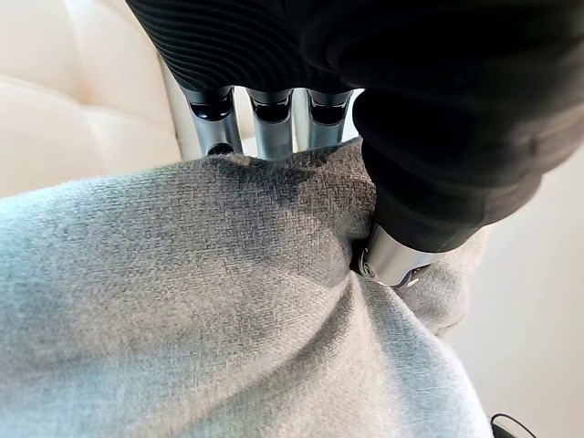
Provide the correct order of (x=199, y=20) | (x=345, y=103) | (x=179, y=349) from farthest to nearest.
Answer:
(x=345, y=103), (x=179, y=349), (x=199, y=20)

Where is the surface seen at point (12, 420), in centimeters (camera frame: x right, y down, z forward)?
(-8.5, 5.5, 8.3)

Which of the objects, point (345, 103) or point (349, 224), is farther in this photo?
point (345, 103)

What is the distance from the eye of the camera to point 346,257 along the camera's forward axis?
86mm

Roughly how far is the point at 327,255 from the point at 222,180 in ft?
0.113

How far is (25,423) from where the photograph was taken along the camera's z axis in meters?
0.084

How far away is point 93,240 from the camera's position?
8.2 cm

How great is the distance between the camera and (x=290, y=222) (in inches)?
2.93

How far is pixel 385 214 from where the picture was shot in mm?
72

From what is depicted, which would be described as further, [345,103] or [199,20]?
[345,103]

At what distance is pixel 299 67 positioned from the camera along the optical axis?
0.075 metres

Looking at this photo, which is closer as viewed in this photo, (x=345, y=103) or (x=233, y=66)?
(x=233, y=66)

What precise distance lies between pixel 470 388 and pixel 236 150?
148mm

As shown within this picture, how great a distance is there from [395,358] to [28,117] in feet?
1.757

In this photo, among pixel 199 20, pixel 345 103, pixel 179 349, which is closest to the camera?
pixel 199 20

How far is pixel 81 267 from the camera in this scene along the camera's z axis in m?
0.083

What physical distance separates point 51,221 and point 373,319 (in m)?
0.109

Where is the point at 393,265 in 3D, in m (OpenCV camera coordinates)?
(0.026, 0.009, 0.079)

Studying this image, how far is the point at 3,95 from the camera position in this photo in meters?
0.360

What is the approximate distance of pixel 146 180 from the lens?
75 mm

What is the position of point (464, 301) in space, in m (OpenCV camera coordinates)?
(0.074, 0.030, 0.128)

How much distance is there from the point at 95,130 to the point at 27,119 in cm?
11.5

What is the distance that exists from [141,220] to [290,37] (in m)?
0.058
